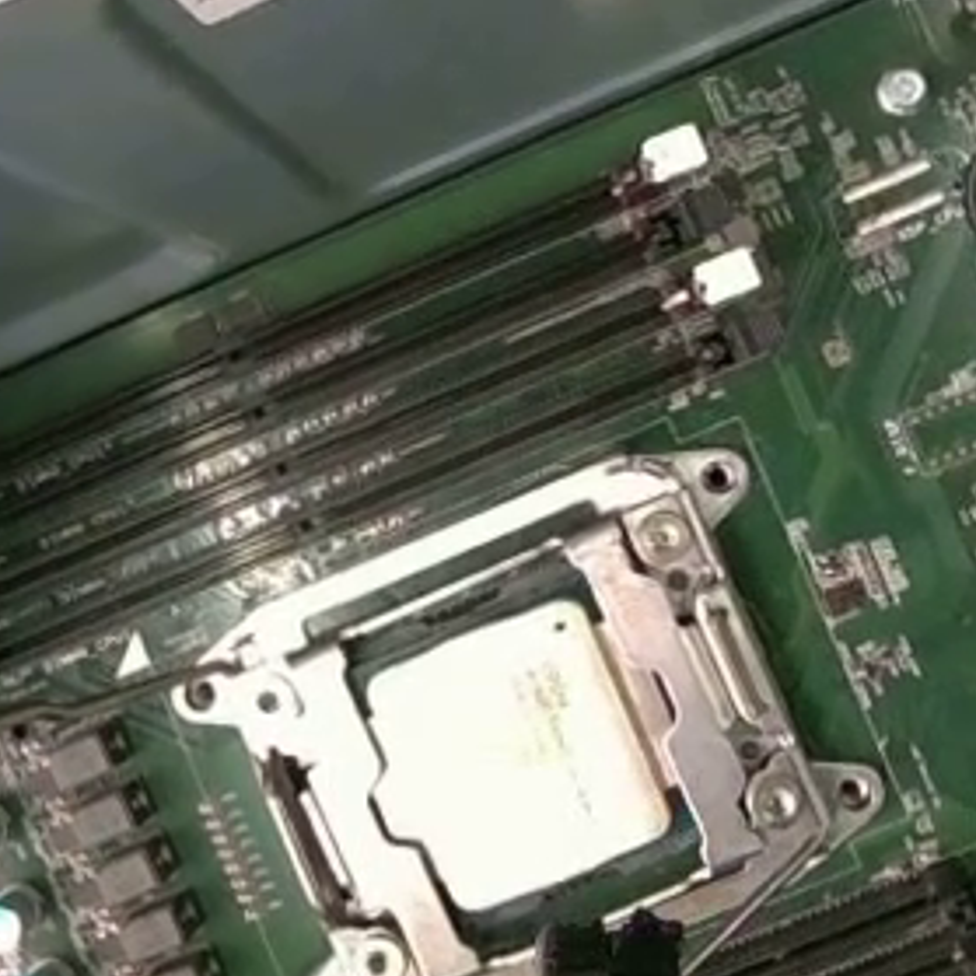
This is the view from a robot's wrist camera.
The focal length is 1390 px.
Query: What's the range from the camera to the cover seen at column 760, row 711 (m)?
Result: about 0.220 m
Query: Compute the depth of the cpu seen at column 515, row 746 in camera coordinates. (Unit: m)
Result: about 0.221 m
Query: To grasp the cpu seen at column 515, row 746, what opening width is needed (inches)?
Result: about 1.7 in
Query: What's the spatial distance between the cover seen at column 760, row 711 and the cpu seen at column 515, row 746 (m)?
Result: about 0.039 m
